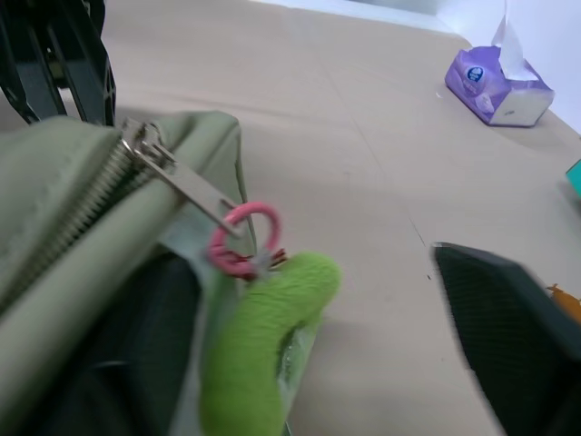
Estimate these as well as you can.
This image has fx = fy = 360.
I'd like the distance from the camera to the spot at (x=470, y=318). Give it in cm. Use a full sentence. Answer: In this image, the depth of the spot at (x=470, y=318) is roughly 8.2 cm.
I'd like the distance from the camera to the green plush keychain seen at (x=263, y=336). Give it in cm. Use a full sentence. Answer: In this image, the depth of the green plush keychain seen at (x=263, y=336) is roughly 10.3 cm.
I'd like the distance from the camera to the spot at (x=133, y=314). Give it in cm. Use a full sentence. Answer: In this image, the depth of the spot at (x=133, y=314) is roughly 6.4 cm.
